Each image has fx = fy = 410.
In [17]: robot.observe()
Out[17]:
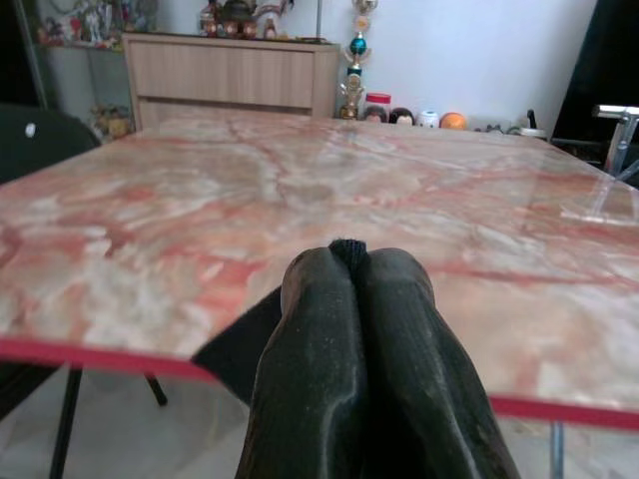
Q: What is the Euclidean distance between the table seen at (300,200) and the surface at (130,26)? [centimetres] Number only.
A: 137.6
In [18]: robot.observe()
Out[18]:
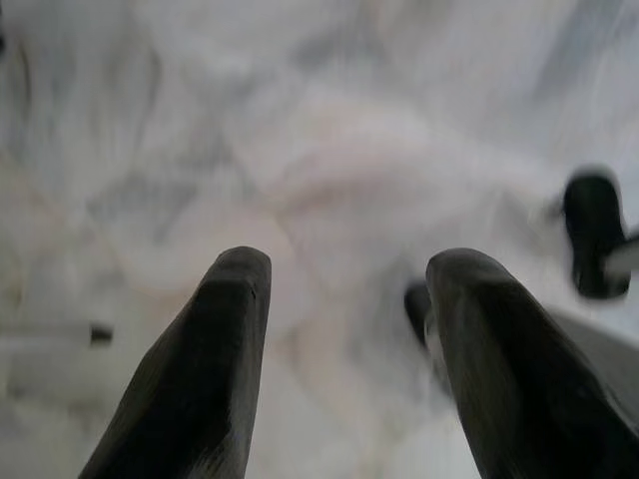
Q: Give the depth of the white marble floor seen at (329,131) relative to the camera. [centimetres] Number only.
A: 62.1
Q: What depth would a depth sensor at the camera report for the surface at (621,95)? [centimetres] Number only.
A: 57.5
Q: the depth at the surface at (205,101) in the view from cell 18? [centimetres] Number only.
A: 64.6
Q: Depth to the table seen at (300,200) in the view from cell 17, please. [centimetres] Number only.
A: 50.9
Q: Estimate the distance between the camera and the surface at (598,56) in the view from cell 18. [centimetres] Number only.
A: 57.4
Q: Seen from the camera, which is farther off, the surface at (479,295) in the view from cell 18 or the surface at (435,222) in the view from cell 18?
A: surface at (435,222) in the view from cell 18
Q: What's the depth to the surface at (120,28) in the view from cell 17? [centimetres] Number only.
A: 144.5
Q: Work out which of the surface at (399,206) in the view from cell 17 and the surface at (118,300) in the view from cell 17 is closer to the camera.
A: surface at (118,300) in the view from cell 17
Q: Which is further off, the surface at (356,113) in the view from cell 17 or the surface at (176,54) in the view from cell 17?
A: surface at (356,113) in the view from cell 17
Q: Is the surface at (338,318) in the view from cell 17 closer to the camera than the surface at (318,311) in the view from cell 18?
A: yes
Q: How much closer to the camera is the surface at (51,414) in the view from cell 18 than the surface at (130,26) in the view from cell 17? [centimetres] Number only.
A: 64.6
